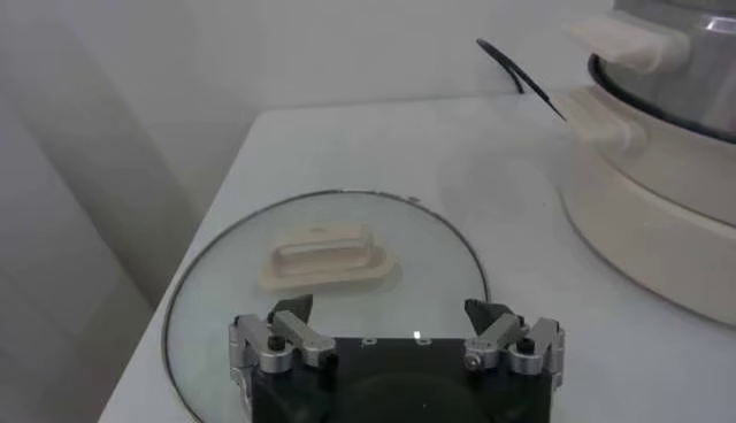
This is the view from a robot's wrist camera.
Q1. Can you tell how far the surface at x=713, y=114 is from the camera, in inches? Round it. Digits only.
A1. 10

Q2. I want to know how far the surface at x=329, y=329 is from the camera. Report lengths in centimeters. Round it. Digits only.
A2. 32

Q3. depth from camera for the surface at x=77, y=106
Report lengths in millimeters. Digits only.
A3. 631

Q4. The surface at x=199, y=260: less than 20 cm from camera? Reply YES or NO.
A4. NO

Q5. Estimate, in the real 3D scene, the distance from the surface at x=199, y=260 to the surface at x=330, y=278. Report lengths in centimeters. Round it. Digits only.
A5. 15

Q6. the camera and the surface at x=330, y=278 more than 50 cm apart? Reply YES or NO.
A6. NO

